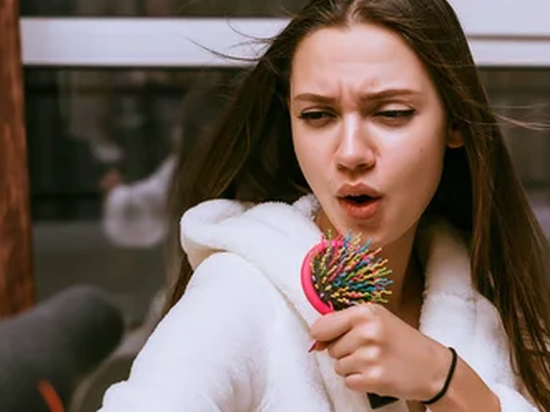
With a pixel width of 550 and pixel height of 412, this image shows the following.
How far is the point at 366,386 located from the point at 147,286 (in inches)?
44.7

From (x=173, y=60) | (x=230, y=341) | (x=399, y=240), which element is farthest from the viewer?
(x=173, y=60)

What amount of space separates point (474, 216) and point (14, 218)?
0.72 meters

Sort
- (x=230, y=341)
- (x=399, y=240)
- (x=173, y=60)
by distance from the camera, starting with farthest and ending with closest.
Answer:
(x=173, y=60), (x=399, y=240), (x=230, y=341)

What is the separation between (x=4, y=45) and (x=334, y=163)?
0.70 meters

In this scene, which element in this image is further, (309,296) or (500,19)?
(500,19)

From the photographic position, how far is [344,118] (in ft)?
3.48

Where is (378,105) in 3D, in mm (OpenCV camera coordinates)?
(109, -106, 1056)

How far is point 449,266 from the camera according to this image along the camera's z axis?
123 centimetres

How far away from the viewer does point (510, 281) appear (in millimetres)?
1229

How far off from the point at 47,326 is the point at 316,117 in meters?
0.74

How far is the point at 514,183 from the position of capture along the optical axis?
1222 mm

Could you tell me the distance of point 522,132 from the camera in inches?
82.1

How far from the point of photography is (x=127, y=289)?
78.8 inches

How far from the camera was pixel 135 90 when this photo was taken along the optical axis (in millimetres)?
1921

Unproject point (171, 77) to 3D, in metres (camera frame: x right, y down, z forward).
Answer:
(-0.20, -0.25, 1.91)

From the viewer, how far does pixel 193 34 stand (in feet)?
5.83

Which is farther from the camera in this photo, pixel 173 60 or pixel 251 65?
pixel 173 60

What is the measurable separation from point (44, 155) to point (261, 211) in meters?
0.91

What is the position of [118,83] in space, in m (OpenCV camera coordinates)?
(-0.30, -0.23, 1.91)

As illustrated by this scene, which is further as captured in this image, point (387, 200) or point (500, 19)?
point (500, 19)

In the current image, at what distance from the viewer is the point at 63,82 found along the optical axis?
1.88m

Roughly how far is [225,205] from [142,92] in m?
0.81
